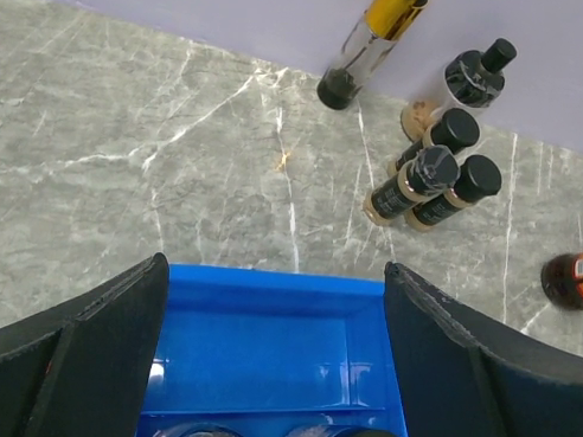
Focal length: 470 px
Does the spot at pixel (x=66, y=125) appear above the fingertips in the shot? Yes.
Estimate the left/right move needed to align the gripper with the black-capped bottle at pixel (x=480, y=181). Something like 17.0cm to the right.
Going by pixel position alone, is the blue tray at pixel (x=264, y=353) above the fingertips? No.
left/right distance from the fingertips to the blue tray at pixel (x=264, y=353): 1.9cm to the left, more or less.
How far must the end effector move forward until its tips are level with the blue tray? Estimated 7.7cm.
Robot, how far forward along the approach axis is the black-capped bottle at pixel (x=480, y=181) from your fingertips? 20.6cm or so.
